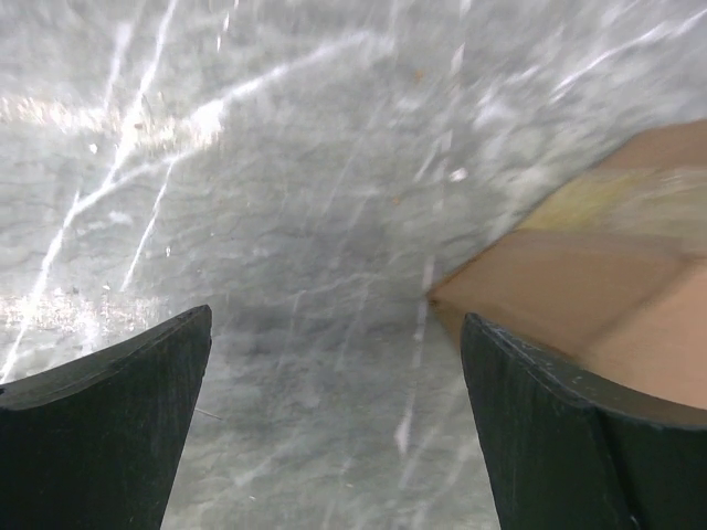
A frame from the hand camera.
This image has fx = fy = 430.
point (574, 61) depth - 226mm.
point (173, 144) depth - 182mm.
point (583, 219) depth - 192mm.
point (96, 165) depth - 175mm.
